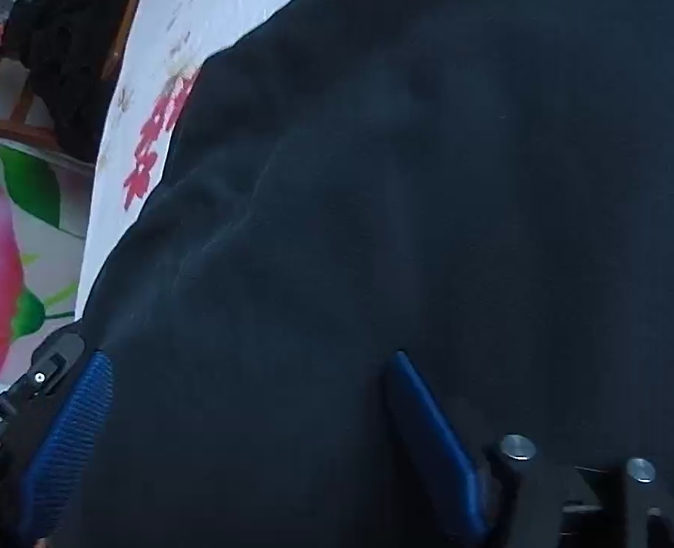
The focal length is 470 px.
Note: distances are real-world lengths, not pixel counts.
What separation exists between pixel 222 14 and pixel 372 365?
304mm

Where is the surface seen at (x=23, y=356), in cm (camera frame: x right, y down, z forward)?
(-79.1, 23.1, 98.9)

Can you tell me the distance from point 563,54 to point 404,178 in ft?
0.20

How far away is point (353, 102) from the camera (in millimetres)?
158

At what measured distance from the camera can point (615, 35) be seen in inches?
4.04

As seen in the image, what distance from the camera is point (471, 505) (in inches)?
2.70

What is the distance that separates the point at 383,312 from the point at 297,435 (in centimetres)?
4.4

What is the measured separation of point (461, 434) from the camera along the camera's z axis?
0.278ft

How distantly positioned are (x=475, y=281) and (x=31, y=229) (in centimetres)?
135.3

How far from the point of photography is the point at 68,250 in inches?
46.95

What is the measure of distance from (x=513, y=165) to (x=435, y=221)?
27 millimetres

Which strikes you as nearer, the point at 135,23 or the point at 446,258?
the point at 446,258

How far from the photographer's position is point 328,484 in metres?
0.12

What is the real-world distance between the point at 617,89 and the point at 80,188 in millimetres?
1493

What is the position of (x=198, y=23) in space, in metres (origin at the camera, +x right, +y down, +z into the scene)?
(-0.111, -0.212, 0.342)

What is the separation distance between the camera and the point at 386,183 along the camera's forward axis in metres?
0.14

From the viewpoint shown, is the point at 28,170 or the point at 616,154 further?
the point at 28,170

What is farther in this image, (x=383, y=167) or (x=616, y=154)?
(x=383, y=167)

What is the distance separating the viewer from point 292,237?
154mm

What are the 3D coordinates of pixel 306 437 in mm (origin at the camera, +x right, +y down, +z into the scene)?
(-8, 48, 130)

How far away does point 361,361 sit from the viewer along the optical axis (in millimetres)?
130

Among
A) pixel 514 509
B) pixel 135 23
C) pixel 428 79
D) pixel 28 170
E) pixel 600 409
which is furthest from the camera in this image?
pixel 28 170

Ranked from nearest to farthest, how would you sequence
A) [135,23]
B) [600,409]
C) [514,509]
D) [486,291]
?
[514,509] → [600,409] → [486,291] → [135,23]
